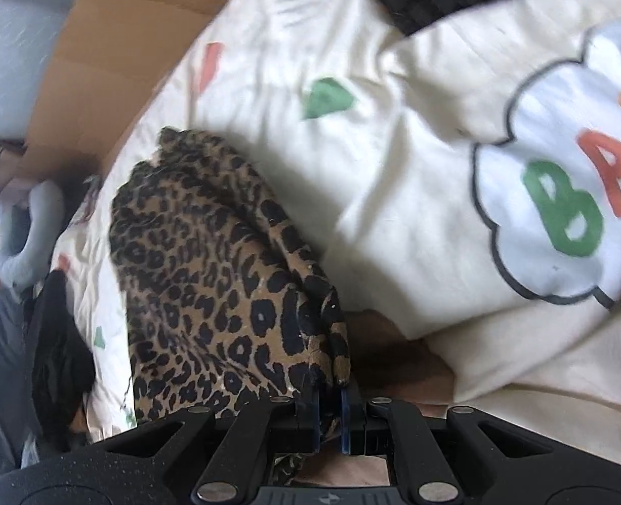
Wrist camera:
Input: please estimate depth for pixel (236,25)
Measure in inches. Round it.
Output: 15 in
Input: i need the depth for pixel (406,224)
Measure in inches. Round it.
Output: 7 in
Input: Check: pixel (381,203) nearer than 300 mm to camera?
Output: yes
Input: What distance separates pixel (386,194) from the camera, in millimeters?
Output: 191 mm
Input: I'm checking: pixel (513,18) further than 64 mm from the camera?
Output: yes
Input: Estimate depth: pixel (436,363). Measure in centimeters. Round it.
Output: 17 cm
